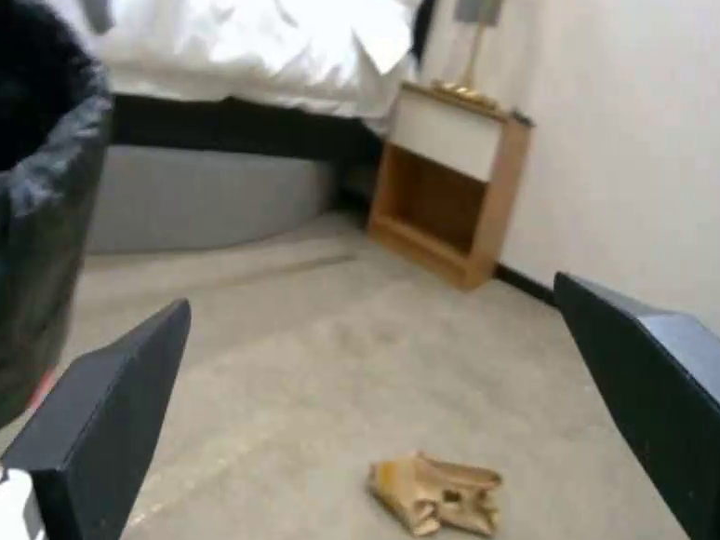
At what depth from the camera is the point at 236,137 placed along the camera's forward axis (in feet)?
3.69

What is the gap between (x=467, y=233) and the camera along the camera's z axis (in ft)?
5.81

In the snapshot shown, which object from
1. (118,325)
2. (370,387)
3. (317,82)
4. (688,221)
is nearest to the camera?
(118,325)

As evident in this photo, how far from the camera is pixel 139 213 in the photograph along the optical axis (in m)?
0.96

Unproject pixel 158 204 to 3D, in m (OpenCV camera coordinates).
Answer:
(-0.446, -0.109, 0.984)

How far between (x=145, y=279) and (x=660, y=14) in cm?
159.8

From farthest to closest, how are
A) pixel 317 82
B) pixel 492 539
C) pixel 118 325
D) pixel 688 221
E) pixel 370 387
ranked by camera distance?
pixel 688 221, pixel 317 82, pixel 370 387, pixel 118 325, pixel 492 539

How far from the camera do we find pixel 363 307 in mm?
1155

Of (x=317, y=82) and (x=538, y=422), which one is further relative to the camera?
(x=317, y=82)

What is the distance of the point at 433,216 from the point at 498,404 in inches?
37.55

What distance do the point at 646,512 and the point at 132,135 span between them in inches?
42.72

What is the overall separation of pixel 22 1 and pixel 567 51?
1.64m

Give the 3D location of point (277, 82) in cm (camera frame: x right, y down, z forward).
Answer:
(-20.2, -34.3, 109.4)

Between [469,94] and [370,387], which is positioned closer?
[370,387]

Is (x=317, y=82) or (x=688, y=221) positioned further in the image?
(x=688, y=221)

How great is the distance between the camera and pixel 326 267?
129.2 cm

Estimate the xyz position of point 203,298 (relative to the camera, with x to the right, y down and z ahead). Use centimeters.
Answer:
(-32.4, 4.4, 92.7)

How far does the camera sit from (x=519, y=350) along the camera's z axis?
49.02 inches

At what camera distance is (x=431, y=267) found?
157.4cm

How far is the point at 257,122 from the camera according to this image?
1162 millimetres

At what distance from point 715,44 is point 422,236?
96.2cm

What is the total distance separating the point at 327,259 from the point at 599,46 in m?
1.06

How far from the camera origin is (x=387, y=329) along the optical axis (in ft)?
3.57
